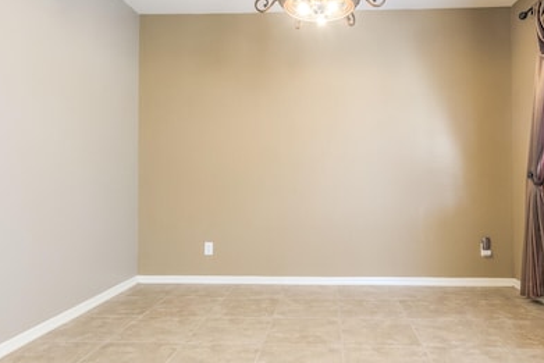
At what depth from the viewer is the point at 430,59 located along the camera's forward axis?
3.65 meters

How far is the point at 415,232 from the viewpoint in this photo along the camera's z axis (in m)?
3.70

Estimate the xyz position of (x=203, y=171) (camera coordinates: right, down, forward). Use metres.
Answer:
(-0.65, -0.10, 3.99)

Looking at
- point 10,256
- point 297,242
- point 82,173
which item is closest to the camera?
point 10,256

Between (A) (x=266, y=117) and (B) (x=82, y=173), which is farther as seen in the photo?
(A) (x=266, y=117)

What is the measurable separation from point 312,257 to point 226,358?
168 centimetres

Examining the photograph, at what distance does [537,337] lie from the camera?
243 cm

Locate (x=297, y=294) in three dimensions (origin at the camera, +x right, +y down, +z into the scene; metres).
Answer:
(0.24, 1.00, 3.54)

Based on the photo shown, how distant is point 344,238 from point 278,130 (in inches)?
48.6

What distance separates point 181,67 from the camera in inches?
158

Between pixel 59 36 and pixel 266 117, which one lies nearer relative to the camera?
pixel 59 36

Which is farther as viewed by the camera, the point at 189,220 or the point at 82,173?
the point at 189,220

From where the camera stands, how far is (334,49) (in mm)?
3774

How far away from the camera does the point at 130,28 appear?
153 inches

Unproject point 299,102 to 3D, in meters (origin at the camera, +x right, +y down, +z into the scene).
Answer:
(0.29, -0.78, 3.84)

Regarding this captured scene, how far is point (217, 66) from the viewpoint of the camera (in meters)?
3.95

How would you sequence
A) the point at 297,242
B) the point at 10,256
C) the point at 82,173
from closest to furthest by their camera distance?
the point at 10,256, the point at 82,173, the point at 297,242

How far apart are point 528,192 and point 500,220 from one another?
1.85 ft

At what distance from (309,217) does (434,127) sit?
1495 mm

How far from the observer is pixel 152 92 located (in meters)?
4.05

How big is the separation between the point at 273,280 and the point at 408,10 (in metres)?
2.92

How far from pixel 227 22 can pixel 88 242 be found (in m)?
2.37

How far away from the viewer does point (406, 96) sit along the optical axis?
3688mm
